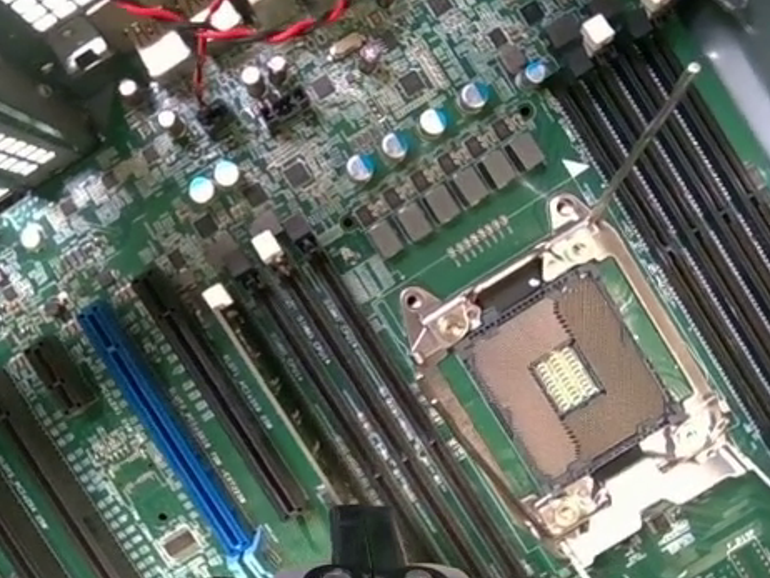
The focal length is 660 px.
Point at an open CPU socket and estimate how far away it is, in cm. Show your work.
Pixel: (565, 373)
Edges: (500, 271), (645, 510)
Size in the image = sqrt((645 - 500)**2 + (510 - 271)**2) = 280 px
Actual size ~ 8.6 cm
Depth = focal length * actual size / size in the image = 660 * 8.6 / 280 = 20.3 cm
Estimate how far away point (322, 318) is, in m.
0.207
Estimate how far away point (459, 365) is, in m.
0.211
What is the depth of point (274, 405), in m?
0.202
